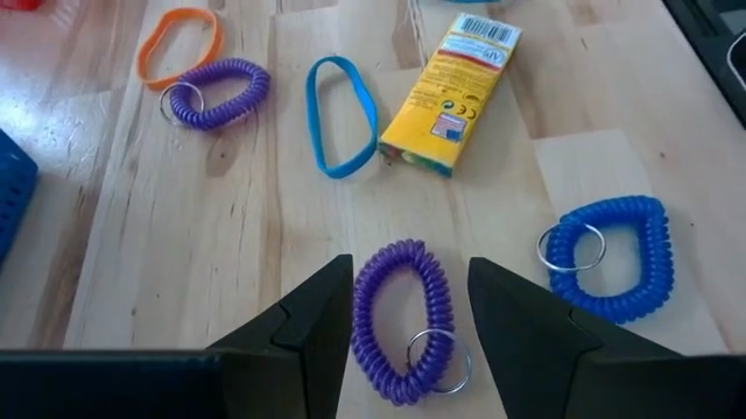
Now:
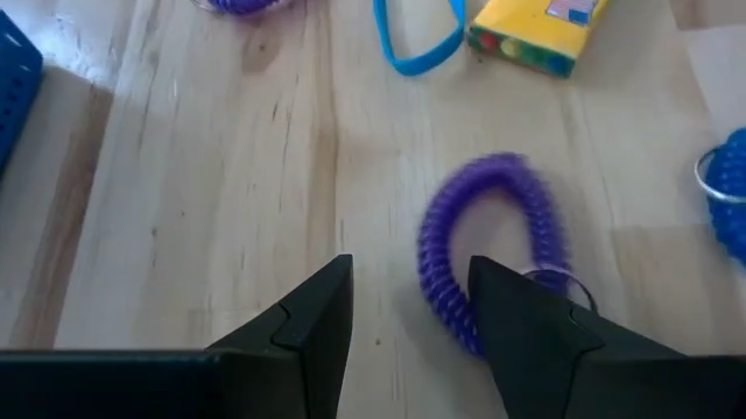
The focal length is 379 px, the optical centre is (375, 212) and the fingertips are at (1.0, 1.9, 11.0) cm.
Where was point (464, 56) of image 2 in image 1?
[378, 160]
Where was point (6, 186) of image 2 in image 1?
[4, 279]
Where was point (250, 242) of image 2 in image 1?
[213, 317]
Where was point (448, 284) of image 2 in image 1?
[372, 348]
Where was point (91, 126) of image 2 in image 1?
[79, 225]
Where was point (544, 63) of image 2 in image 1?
[432, 169]
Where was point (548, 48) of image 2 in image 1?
[433, 159]
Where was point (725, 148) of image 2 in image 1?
[557, 229]
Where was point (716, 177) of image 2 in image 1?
[550, 251]
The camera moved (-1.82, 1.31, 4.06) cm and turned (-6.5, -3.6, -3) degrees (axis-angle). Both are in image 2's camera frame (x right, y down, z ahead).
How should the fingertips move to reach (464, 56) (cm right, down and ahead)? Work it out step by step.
Same point in image 1: (378, 160)
Lens distortion: small
Without the rotation = (378, 160) rotated by (6.5, 3.6, 3) degrees = (406, 116)
Shift in y = 116 − 56 = 60 px
Pixels from centre = 116 − 212 = -96 px
Depth = (focal length × move down − pixels from centre × move ahead) ÷ shift = (379 × 1.31 − (-96) × 4.06) ÷ 60 = (496.49 − (-389.76)) ÷ 60 = 886.25 ÷ 60 = 14.8 cm
Right of the camera = (x − centre x) × depth ÷ focal length = (464 − 375) × 14.8 ÷ 379 = 3.5 cm
Down from the camera = (y − centre y) × depth ÷ focal length = (56 − 212) × 14.8 ÷ 379 = -6.1 cm
From the fingertips = (right, down, depth) − fingertips = (3.5, -6.1, 14.8) − (1.0, 1.9, 11.0) = (2.5, -8.0, 3.8) cm
Would closing now pinch that exact spot? no
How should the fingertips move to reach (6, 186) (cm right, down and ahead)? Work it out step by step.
Same point in image 1: (4, 279)
Lens distortion: small
Without the rotation = (4, 279) rotated by (6.5, 3.6, 3) degrees = (50, 215)
Shift in x = 50 − 6 = 44 px
Pixels from centre = 50 − 375 = -325 px
Depth = (focal length × move right − pixels from centre × move ahead) ÷ shift = (379 × (-1.82) − (-325) × 4.06) ÷ 44 = (-689.78 − (-1319.5)) ÷ 44 = 629.72 ÷ 44 = 14.3 cm
Right of the camera ≈ -14.1 cm
Down from the camera ≈ -1.0 cm
From the fingertips = (right, down, depth) − fingertips = (-14.1, -1.0, 14.3) − (1.0, 1.9, 11.0) = (-15.1, -2.9, 3.3) cm
Would closing now pinch that exact spot? no
